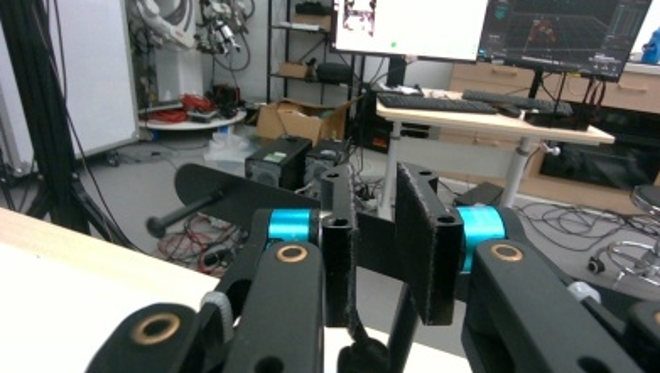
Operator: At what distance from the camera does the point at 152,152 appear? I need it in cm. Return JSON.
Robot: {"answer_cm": 246.0}
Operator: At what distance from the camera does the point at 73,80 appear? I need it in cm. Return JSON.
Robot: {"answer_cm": 189.0}
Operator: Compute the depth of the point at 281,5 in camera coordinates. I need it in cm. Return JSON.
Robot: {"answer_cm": 296.8}
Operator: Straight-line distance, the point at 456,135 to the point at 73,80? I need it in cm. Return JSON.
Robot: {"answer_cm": 212.8}
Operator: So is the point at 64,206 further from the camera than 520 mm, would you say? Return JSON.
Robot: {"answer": true}
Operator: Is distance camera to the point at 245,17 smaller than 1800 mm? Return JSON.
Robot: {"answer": false}
